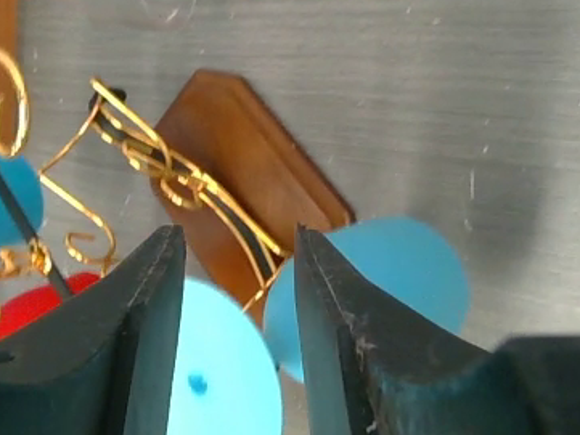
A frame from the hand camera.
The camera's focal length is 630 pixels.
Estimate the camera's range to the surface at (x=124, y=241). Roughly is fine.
Around 0.61 metres.

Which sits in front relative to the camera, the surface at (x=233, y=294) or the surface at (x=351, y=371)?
The surface at (x=351, y=371).

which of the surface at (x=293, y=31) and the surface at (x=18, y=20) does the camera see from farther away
The surface at (x=18, y=20).

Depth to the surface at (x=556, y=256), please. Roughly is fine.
Around 0.40 metres.

